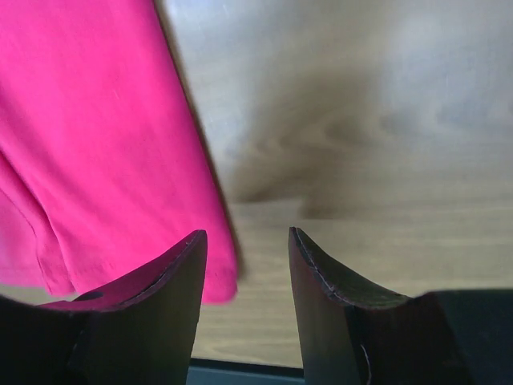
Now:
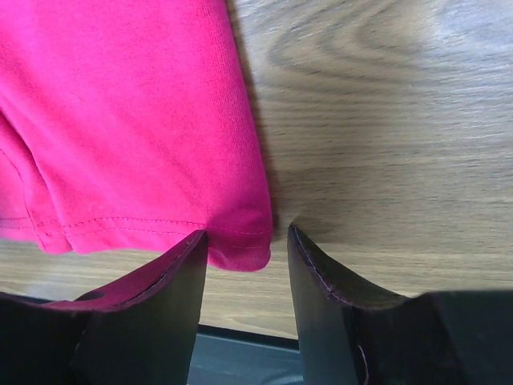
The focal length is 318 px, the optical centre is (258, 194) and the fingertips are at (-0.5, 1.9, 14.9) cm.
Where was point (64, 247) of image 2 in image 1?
[68, 290]
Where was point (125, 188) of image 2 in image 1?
[122, 239]
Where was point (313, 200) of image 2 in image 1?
[267, 248]
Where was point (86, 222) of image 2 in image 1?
[89, 269]
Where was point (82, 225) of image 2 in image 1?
[85, 272]
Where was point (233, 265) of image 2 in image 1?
[208, 298]
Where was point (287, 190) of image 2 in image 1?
[246, 241]
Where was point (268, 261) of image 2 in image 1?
[236, 294]
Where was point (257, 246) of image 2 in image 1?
[226, 281]
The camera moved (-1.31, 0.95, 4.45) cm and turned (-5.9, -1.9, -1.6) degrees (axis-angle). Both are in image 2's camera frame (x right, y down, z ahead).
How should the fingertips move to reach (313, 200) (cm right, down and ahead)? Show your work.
In image 1: (267, 248)
Lens distortion: small
Corrected for the turn = (267, 248) rotated by (5.9, 1.9, 1.6) degrees = (276, 215)
Parallax in x = 276 - 313 = -37 px
Pixels from centre = 276 - 258 = 18 px
Depth = (focal length · move right - pixels from centre · move ahead) / parallax = (318 · (-1.31) - 18 · 4.45) / (-37) = (-416.58 - 80.1) / (-37) = -496.68 / (-37) = 13.4 cm
Right of the camera = (x - centre x) · depth / focal length = (313 - 258) · 13.4 / 318 = 2.3 cm
Down from the camera = (y - centre y) · depth / focal length = (200 - 194) · 13.4 / 318 = 0.3 cm
Offset = (right, down, depth) - fingertips = (2.3, 0.3, 13.4) - (-0.5, 1.9, 14.9) = (2.8, -1.6, -1.5) cm
Between the fingers? no
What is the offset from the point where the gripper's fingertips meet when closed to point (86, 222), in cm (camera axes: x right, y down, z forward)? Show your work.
In image 1: (89, 269)
Lens distortion: small, but the parallax is too slight for a reliable depth
Estimated depth ≈ 17.7 cm
Right of the camera = (x - centre x) · depth / focal length = (86 - 258) · 17.7 / 318 = -9.6 cm
Down from the camera = (y - centre y) · depth / focal length = (222 - 194) · 17.7 / 318 = 1.6 cm
Offset = (right, down, depth) - fingertips = (-9.6, 1.6, 17.7) - (-0.5, 1.9, 14.9) = (-9.1, -0.3, 2.8) cm
Between the fingers? no
